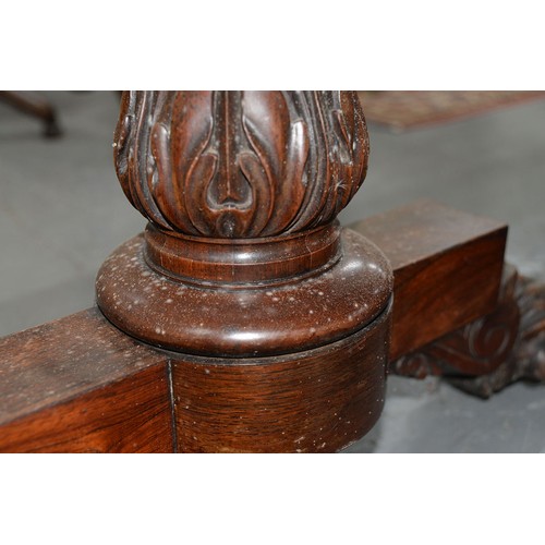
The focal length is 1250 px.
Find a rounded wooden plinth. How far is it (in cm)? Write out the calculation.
Location: (246, 304)
Edges: (100, 309), (388, 298)
Size in the image = √((388 - 100)² + (309 - 298)²) = 288 px
Physical size ≈ 15.6 cm
Distance from the camera = focal length · physical size / size in the image = 1250 · 15.6 / 288 = 67.7 cm
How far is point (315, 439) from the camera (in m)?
0.71
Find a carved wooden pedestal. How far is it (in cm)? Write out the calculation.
Location: (251, 265)
Edges: (212, 92), (297, 448)
Size in the image = √((297 - 212)² + (448 - 92)²) = 366 px
Physical size ≈ 19.8 cm
Distance from the camera = focal length · physical size / size in the image = 1250 · 19.8 / 366 = 67.6 cm
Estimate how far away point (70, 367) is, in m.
0.67
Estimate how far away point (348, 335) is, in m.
0.69
